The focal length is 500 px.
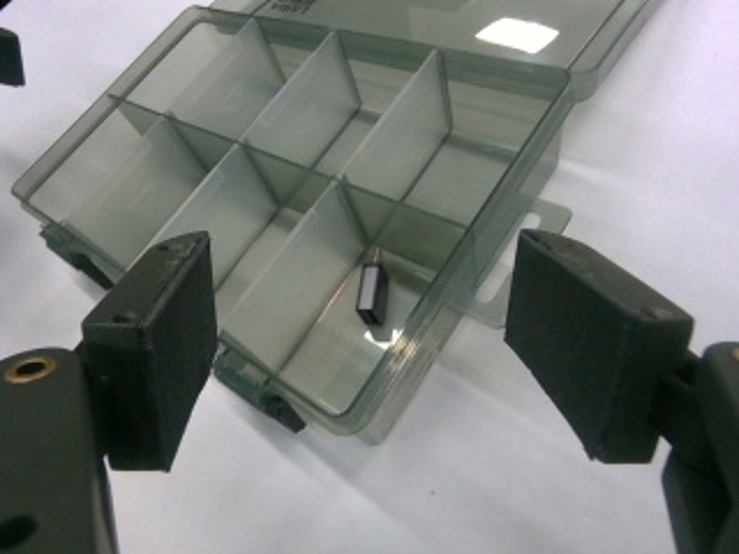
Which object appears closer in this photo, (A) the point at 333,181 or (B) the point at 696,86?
(A) the point at 333,181

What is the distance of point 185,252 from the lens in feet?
0.292

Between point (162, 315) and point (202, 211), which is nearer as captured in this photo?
point (162, 315)

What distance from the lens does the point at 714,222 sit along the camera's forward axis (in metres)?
0.171

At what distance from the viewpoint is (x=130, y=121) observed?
0.797 feet

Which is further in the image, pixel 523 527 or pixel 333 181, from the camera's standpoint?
pixel 333 181

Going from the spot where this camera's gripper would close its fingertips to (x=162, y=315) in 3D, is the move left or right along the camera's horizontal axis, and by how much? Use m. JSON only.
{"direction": "left", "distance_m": 0.030}

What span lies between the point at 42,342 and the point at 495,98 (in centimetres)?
22.1

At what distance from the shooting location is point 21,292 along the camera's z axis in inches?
9.41

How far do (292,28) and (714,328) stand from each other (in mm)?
198

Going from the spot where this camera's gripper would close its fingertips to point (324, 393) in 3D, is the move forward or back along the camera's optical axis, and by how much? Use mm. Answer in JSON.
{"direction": "forward", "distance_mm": 61}

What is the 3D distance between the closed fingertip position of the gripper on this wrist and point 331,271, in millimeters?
72

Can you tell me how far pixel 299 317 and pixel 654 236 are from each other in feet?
0.403

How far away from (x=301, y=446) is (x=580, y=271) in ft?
0.384

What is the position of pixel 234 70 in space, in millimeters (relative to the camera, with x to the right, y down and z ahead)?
(-63, -97, 230)

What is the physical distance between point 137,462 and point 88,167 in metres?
0.207

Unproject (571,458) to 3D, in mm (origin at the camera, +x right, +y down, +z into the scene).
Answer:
(57, 52, 147)

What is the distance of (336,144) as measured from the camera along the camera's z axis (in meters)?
0.231

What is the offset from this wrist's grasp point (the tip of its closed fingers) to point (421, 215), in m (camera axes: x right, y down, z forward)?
(0.016, -0.025, 0.039)

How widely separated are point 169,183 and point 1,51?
9.9 centimetres

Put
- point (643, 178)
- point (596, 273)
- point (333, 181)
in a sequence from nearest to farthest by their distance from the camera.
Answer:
point (596, 273), point (333, 181), point (643, 178)

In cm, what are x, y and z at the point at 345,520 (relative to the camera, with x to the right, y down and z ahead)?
(-0.8, 7.4, 15.2)

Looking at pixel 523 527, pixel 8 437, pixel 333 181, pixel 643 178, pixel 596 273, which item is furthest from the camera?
pixel 643 178

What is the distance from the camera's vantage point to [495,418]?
0.158 metres

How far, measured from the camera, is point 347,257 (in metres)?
0.189

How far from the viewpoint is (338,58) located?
21.2cm

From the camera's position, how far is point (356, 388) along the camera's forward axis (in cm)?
17.1
